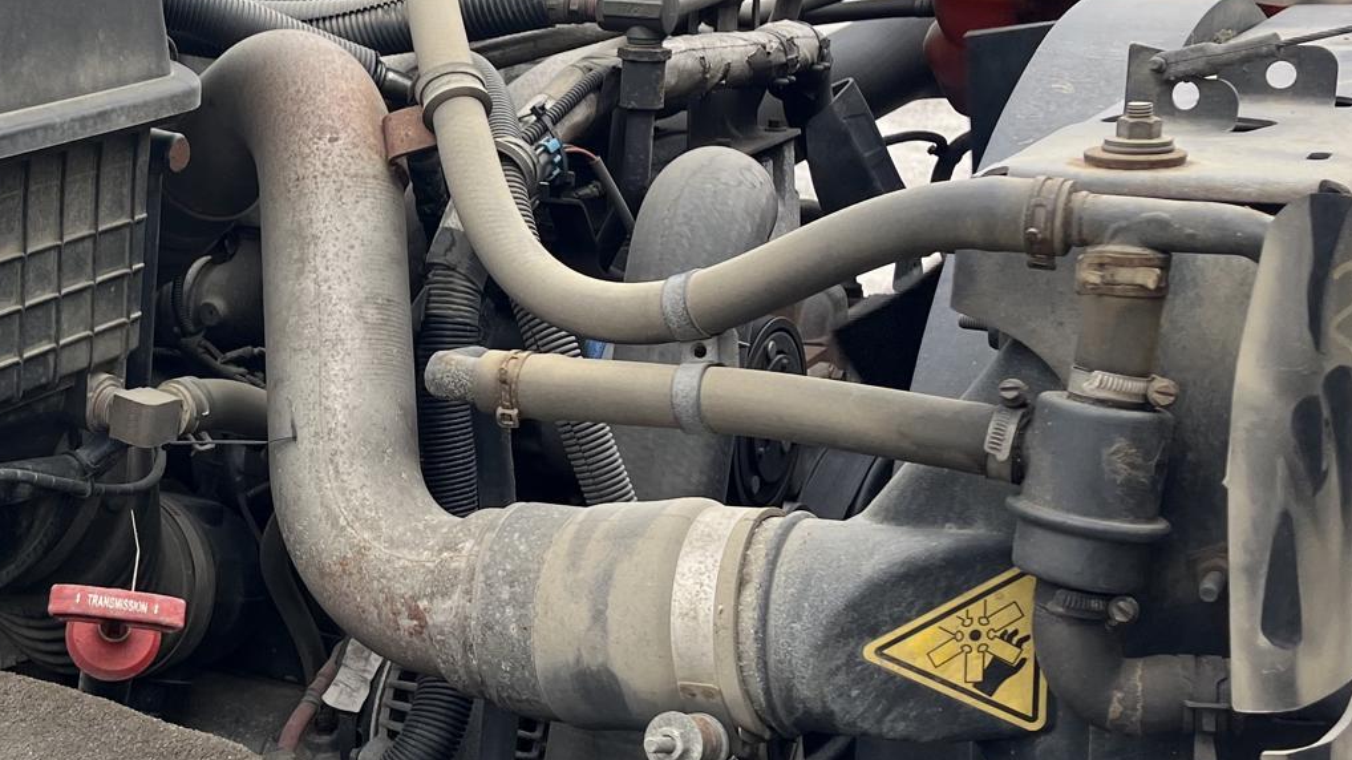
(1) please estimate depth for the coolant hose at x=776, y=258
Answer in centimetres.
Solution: 185.2 centimetres.
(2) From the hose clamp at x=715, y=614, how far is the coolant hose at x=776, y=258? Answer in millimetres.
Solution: 219 millimetres.
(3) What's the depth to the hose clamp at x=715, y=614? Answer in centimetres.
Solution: 187.1 centimetres.
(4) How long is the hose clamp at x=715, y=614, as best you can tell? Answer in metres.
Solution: 0.128 metres.
